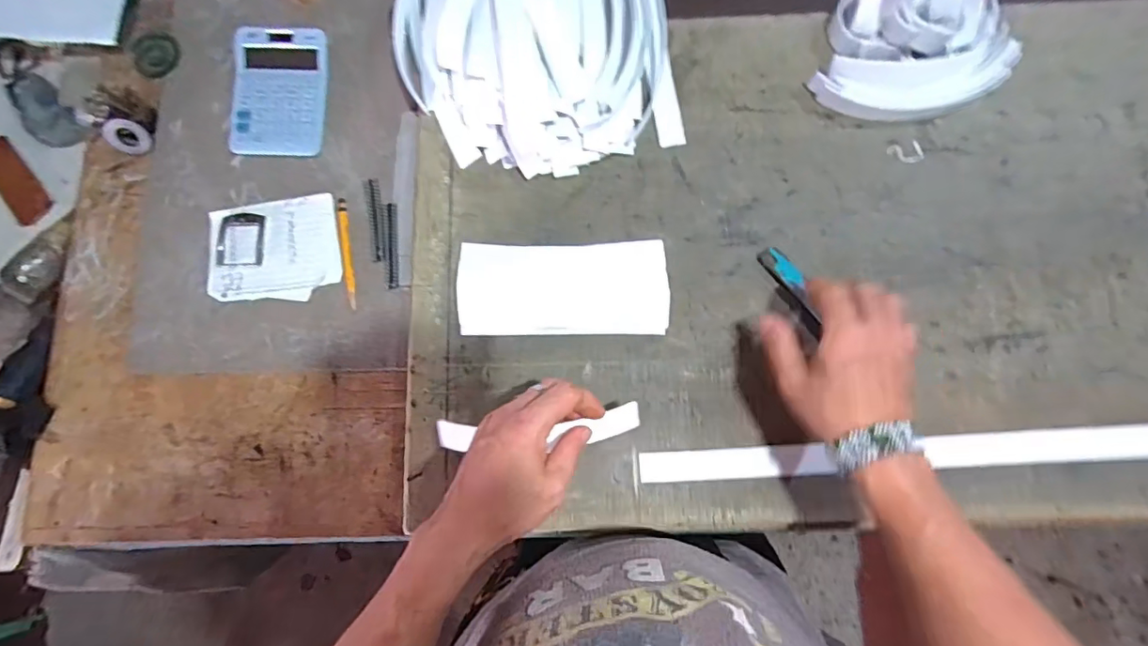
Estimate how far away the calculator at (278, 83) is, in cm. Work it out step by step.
Edges: (278, 28), (278, 156)
Real size ~ 13.6 cm
Apparent size = 156 - 28 = 128 px
Focal length ~ 520 px
Depth = focal length * real size / apparent size = 520 * 13.6 / 128 = 55.2 cm
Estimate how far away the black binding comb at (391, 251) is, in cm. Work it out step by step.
Edges: (390, 203), (393, 289)
Real size ~ 8.9 cm
Apparent size = sqrt((393 - 390)**2 + (289 - 203)**2) = 86 px
Depth = focal length * real size / apparent size = 520 * 8.9 / 86 = 53.8 cm
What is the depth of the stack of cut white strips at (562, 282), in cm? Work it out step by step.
Edges: (456, 289), (670, 286)
Real size ~ 20.4 cm
Apparent size = sqrt((670 - 456)**2 + (289 - 286)**2) = 214 px
Depth = focal length * real size / apparent size = 520 * 20.4 / 214 = 49.6 cm
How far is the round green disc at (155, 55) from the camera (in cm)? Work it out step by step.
Edges: (130, 52), (180, 52)
Real size ~ 5.6 cm
Apparent size = 180 - 130 = 50 px
Depth = focal length * real size / apparent size = 520 * 5.6 / 50 = 58.2 cm
